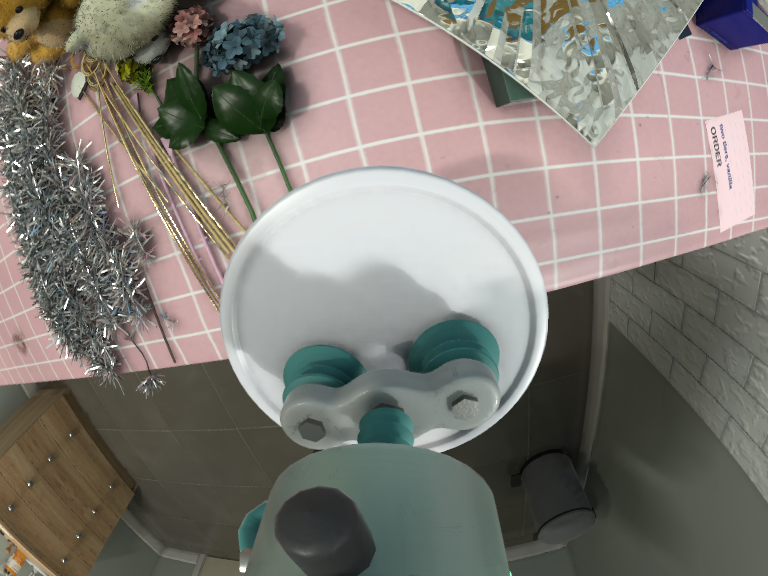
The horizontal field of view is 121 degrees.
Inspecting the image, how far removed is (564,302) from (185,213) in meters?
1.153

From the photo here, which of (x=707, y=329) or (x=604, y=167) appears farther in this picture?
(x=707, y=329)

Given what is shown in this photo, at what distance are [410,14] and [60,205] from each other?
398 mm

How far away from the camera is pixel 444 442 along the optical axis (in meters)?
0.142

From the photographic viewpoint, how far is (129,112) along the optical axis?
0.259 m

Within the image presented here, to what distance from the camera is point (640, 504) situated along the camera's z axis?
2.736ft

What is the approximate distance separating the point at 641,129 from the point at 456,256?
0.292 m

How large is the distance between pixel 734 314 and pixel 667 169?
45.7 centimetres

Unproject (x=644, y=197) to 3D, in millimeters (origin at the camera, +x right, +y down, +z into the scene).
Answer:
(249, -87, 279)

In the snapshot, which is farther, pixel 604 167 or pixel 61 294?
pixel 61 294

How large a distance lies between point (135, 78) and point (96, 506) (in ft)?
7.307

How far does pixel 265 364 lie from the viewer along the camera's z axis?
0.132 m

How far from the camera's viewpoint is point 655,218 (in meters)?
0.285

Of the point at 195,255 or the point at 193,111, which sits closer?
the point at 193,111

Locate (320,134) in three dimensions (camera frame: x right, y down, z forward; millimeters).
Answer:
(-52, -125, 275)

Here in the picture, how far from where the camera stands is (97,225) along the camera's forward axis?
0.959 ft

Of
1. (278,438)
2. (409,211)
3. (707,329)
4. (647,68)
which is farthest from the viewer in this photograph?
(278,438)

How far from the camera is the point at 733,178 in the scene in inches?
10.16

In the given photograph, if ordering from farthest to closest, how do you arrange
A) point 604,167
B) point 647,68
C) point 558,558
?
1. point 558,558
2. point 604,167
3. point 647,68

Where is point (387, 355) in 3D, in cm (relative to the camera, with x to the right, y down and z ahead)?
(0.1, 2.4, 12.8)

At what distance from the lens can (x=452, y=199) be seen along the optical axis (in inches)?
4.13

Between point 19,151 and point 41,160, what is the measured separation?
45mm

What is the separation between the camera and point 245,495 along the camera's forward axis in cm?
159.2
